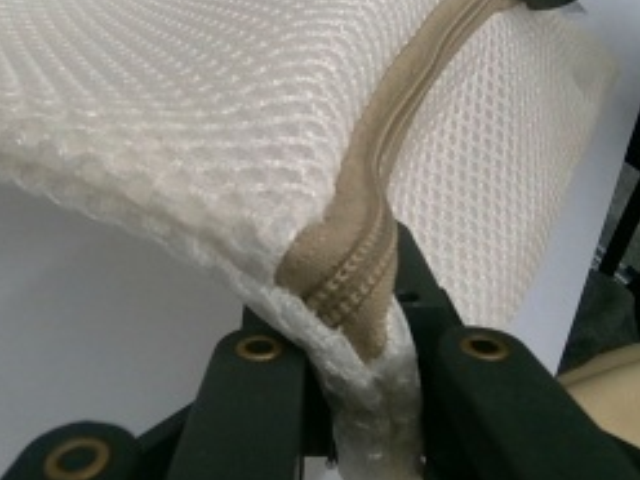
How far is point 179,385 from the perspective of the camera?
0.399 feet

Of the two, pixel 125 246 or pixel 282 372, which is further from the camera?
pixel 125 246

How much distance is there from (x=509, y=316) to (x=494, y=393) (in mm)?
102

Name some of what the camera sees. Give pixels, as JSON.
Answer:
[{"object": "beige zipper", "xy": [380, 176]}]

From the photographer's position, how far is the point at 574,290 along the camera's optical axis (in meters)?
0.18

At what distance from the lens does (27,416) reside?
0.11 meters

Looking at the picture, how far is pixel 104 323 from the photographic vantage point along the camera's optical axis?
121mm

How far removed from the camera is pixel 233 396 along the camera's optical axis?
0.206 ft

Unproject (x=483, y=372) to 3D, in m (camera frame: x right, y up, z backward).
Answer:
(0.019, -0.015, -0.066)

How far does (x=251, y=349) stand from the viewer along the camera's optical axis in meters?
0.07

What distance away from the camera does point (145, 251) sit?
0.436 feet

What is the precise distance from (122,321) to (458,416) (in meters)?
0.08

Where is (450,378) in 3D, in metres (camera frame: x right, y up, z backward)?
(0.015, -0.016, -0.065)

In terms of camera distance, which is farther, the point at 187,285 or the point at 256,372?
the point at 187,285

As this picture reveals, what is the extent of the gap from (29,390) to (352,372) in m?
0.07

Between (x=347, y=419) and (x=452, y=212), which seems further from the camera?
(x=452, y=212)

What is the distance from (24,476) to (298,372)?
0.03 m

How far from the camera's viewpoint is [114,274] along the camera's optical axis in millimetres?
127
